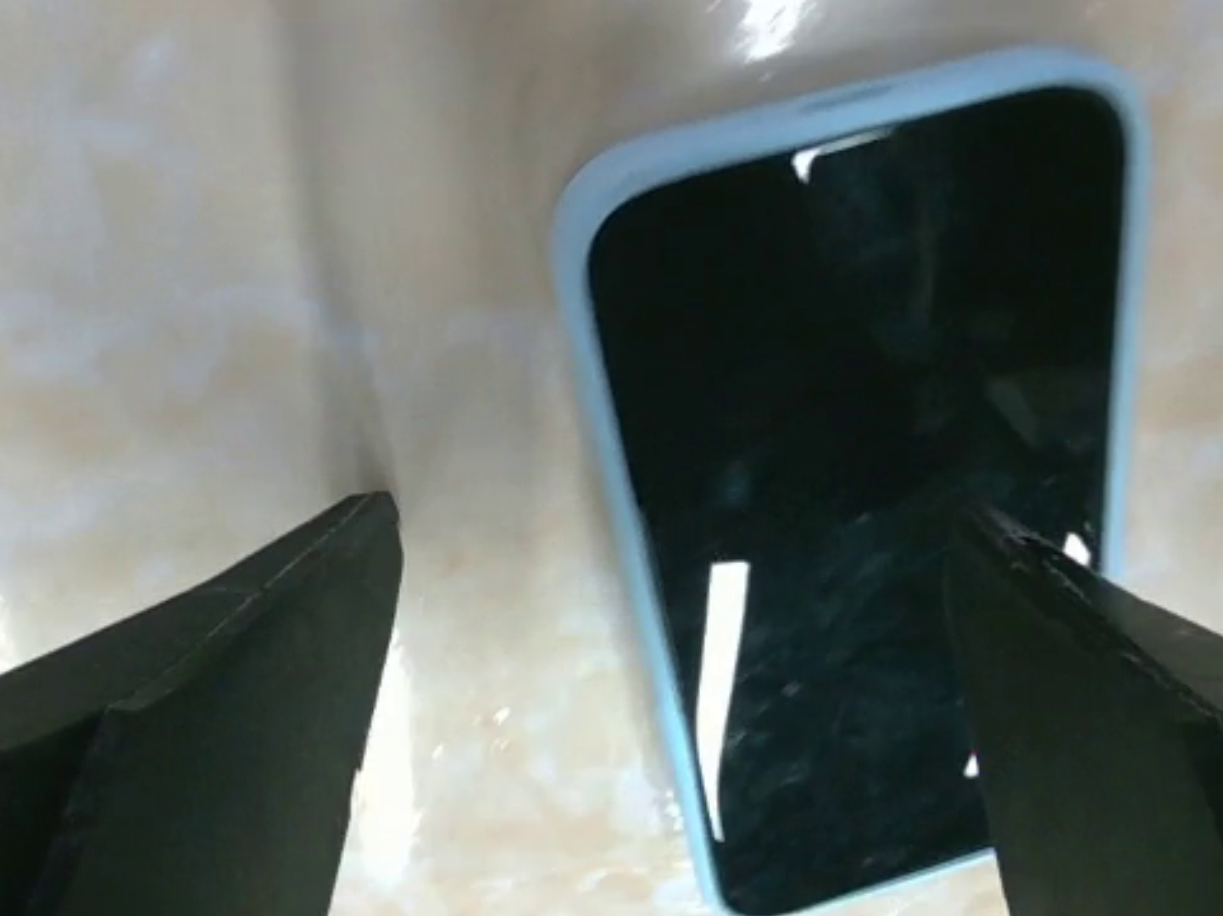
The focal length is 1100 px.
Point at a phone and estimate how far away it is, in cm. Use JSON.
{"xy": [847, 255], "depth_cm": 13.4}
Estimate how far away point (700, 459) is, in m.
0.145
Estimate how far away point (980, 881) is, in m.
0.238
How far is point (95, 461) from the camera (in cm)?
13.9
